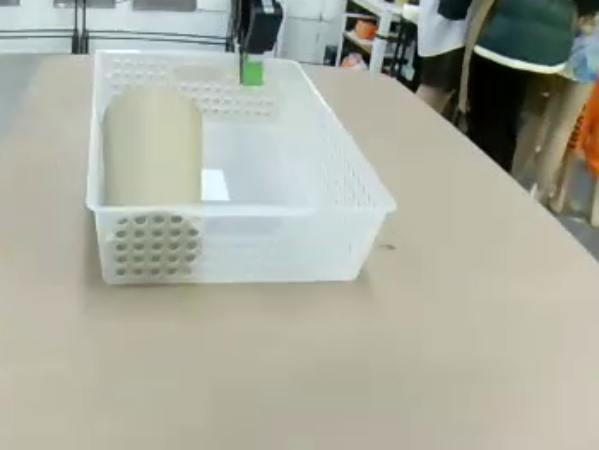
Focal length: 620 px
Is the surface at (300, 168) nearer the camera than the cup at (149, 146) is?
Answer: no
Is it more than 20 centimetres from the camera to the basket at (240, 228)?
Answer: yes
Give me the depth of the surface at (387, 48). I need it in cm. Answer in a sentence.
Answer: Along the camera's viewing axis, the surface at (387, 48) is 295.0 centimetres out.
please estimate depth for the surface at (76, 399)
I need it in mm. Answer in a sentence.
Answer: The surface at (76, 399) appears at a camera distance of 324 millimetres.
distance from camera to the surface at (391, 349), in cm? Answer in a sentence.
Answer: The surface at (391, 349) is at a depth of 41.2 centimetres.
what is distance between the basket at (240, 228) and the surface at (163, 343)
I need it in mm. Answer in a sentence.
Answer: The distance separating the basket at (240, 228) and the surface at (163, 343) is roughly 90 millimetres.
